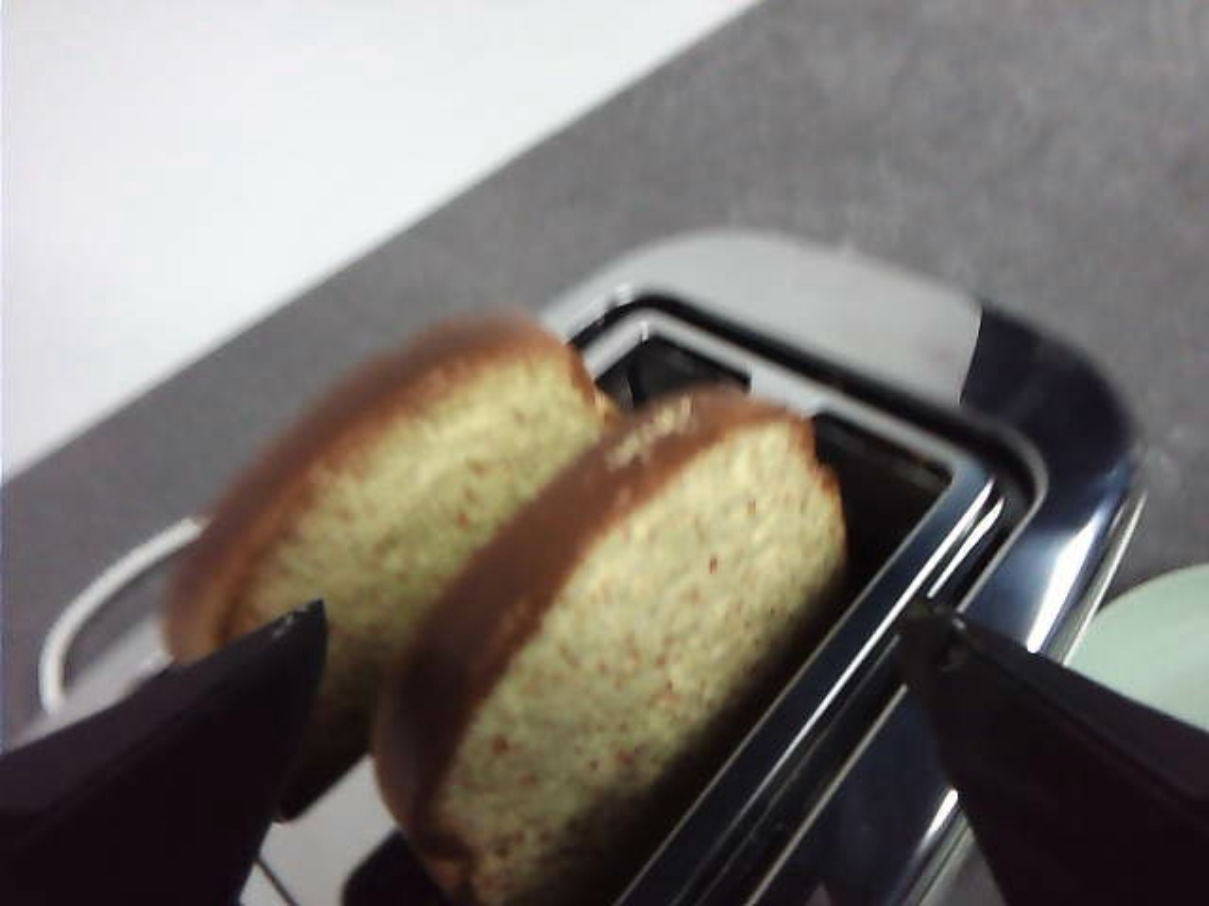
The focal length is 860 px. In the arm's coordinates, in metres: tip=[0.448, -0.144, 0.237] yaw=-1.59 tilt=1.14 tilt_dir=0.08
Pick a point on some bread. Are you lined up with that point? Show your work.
Bread: at (601, 642)
Going straight down, the gripper lands at: (654, 722)
Offset right in the picture ≈ -0.006 m
Offset up in the picture ≈ 0.006 m
Picture right, in the arm's axes = (cos(yaw), sin(yaw)) = (cos(-1.59), sin(-1.59)) = (-0.019, -1.000)
Picture up, in the arm's axes = (-sin(yaw), cos(yaw)) = (1.000, -0.019)
Move = offset right · picture right + offset up · picture up = -0.006 · (-0.019, -1.000) + 0.006 · (1.000, -0.019) = (0.006, 0.006) m
Target = tip + move = (0.448, -0.144) + (0.006, 0.006) = (0.454, -0.138) m
Distance to move = √(0.006² + 0.006²) = 0.008 m
Lined up (within 0.02 m)? 0.008 < 0.02, so yes
